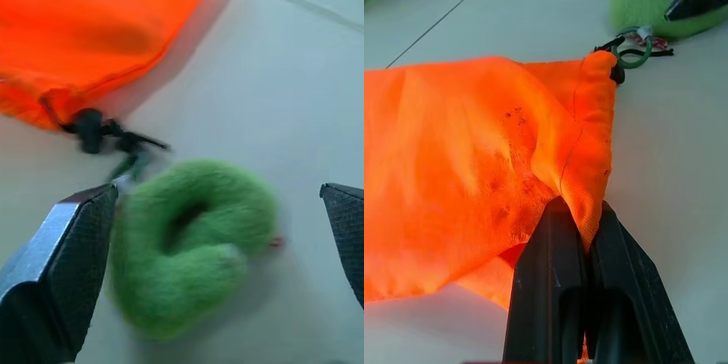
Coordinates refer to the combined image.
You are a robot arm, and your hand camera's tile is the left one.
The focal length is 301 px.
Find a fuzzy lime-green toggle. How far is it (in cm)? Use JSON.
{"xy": [195, 257], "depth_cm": 9.3}
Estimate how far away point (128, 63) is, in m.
0.164
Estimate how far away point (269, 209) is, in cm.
10.4
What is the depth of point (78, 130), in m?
0.139
